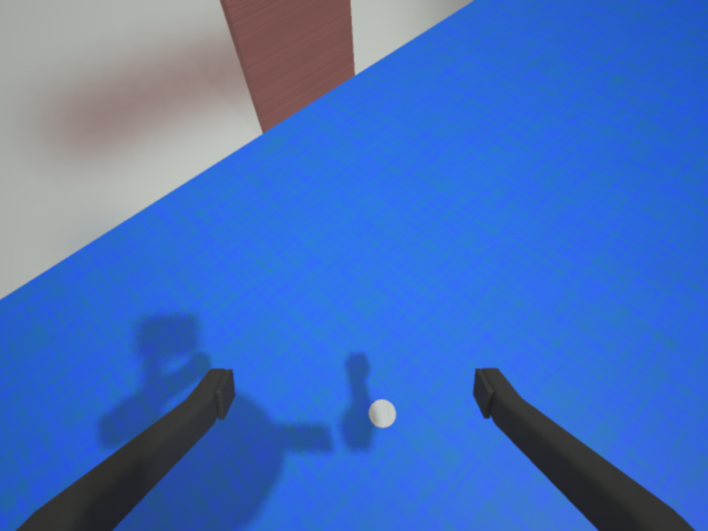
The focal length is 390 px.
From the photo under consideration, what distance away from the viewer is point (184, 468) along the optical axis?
0.849ft

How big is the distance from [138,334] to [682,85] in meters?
0.598

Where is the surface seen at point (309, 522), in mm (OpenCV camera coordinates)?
(-27, 158, 239)

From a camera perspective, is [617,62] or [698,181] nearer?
[698,181]

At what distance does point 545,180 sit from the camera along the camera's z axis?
1.207ft

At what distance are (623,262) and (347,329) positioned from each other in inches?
9.11

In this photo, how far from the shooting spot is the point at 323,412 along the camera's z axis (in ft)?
0.893

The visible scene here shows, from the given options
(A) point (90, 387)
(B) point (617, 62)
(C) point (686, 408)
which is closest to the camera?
(C) point (686, 408)

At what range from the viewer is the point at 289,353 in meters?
0.295

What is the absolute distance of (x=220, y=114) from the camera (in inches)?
66.64

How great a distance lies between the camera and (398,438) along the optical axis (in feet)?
0.855

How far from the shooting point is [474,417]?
0.868 ft

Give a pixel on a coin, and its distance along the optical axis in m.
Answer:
[382,414], 0.267 m

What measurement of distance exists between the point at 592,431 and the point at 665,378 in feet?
0.224

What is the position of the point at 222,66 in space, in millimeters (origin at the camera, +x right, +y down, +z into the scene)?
(-631, -956, 1877)

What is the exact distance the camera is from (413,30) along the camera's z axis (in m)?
1.943

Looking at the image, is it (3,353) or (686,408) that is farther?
(3,353)

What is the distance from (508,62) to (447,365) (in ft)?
1.253
